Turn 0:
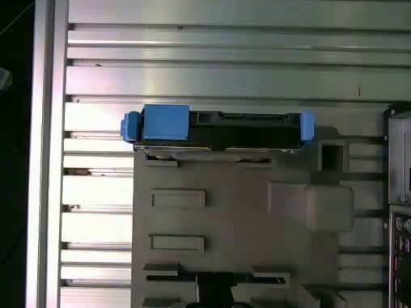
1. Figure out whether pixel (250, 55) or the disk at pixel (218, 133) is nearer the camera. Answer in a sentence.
Between the disk at pixel (218, 133) and pixel (250, 55), the one closer to the camera is the disk at pixel (218, 133).
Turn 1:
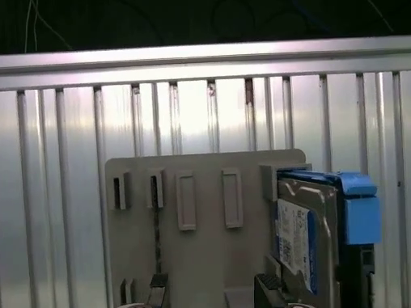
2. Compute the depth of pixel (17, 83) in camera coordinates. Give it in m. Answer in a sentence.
Pixel (17, 83) is at a depth of 0.328 metres.
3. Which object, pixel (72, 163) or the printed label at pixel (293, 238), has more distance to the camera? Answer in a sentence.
Depth comparison of pixel (72, 163) and the printed label at pixel (293, 238): the farther is pixel (72, 163).
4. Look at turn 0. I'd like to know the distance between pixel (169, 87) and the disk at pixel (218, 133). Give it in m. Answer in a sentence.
distance from pixel (169, 87) to the disk at pixel (218, 133) is roughly 0.176 metres
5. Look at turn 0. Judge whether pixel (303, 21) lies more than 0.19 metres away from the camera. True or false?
true
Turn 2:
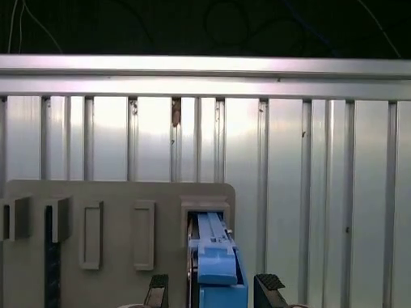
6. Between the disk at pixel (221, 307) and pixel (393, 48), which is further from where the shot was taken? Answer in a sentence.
Measured from the camera, the farther of pixel (393, 48) and the disk at pixel (221, 307) is pixel (393, 48).
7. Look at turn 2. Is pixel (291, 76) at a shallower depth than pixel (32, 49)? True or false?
true
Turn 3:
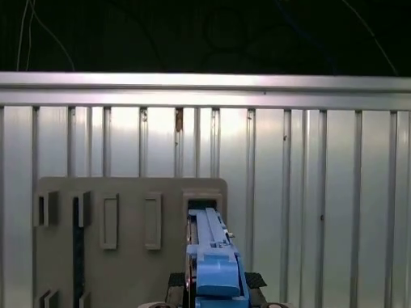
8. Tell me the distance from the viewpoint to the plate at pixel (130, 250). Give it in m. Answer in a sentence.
The camera is separated from the plate at pixel (130, 250) by 0.342 metres.
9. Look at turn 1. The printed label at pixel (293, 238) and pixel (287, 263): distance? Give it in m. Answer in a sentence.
Taking depth into account, the printed label at pixel (293, 238) and pixel (287, 263) are 0.032 metres apart.
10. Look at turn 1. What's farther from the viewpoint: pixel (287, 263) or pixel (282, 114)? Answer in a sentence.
Depth comparison of pixel (287, 263) and pixel (282, 114): the farther is pixel (282, 114).
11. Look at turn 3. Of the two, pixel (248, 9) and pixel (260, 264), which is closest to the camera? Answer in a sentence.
Between pixel (260, 264) and pixel (248, 9), the nearer to the camera turns out to be pixel (260, 264).
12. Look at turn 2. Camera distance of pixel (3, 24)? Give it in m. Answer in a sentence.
Seen from the camera, pixel (3, 24) lies at a depth of 1.100 metres.
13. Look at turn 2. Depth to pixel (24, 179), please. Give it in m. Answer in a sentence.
Pixel (24, 179) has a depth from the camera of 0.280 metres.
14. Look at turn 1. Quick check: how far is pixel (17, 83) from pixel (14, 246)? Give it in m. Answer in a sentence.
The Euclidean distance from pixel (17, 83) to pixel (14, 246) measures 0.172 metres.
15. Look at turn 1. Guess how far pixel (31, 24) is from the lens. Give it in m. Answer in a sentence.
In camera coordinates, pixel (31, 24) has a depth of 1.140 metres.
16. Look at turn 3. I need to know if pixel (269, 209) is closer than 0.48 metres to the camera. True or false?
true
